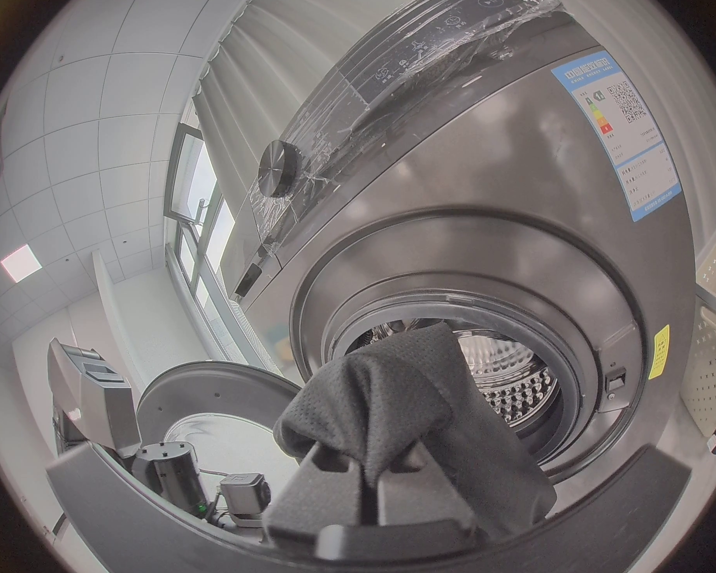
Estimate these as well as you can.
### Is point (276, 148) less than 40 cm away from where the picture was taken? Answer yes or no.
yes

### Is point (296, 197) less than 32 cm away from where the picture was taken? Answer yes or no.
yes

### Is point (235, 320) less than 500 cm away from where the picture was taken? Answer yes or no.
yes

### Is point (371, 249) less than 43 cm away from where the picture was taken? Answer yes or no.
yes

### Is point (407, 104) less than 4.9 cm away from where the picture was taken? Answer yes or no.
no

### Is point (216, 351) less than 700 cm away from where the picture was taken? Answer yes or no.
yes

